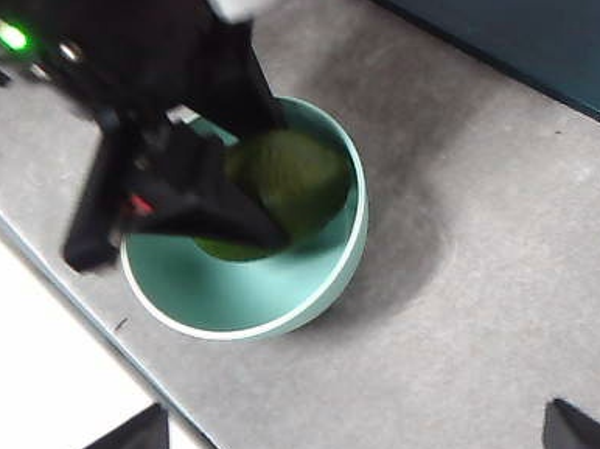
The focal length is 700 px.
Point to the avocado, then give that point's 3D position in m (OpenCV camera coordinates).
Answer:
(288,182), at (-0.005, -0.018, 0.297)

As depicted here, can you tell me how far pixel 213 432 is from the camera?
34.7cm

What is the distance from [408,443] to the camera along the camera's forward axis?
0.31 meters

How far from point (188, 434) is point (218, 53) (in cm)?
19.0

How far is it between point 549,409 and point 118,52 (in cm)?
17.4

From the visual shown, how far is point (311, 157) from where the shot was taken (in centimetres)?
30.2

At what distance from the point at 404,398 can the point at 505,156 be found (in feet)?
0.43

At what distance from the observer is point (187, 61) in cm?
25.1

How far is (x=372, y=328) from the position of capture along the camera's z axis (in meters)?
0.34

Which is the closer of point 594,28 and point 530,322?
point 530,322

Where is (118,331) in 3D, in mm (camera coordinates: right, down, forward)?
(-98, 58, 388)

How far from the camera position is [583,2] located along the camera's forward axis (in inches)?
14.15

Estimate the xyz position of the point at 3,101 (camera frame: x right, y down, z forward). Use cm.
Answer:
(-19.3, -8.0, 48.3)

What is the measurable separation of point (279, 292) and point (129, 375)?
0.09m

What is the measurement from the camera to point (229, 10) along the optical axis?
217mm

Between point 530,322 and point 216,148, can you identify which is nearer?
point 216,148

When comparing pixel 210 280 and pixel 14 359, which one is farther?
pixel 14 359

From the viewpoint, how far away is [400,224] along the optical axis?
1.159 feet

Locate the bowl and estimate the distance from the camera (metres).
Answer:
(297, 283), 0.354 metres
